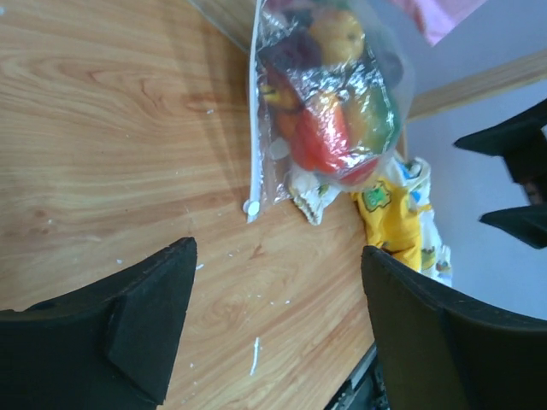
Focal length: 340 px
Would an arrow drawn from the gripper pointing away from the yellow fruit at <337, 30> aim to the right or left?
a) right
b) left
b)
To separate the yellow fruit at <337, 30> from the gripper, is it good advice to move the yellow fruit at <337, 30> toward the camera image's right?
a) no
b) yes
b)
